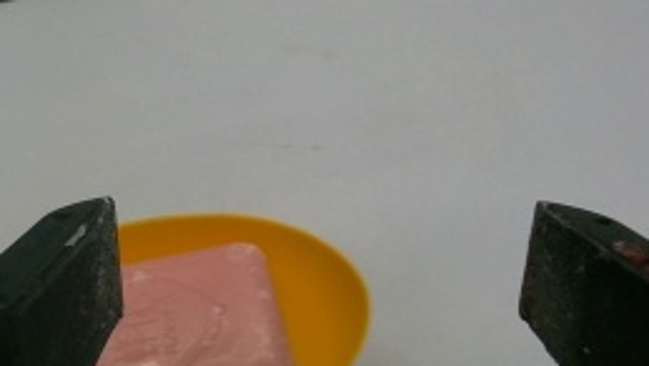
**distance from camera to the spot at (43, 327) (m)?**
It's about 0.066 m away.

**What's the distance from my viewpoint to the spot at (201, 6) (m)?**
About 0.328 m.

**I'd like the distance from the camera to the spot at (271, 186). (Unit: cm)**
It's roughly 24.9 cm from the lens.

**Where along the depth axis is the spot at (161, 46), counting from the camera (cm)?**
About 30.3 cm.

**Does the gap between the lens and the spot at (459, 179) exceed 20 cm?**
yes

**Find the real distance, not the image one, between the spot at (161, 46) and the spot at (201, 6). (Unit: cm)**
Around 4.3 cm, point to point.

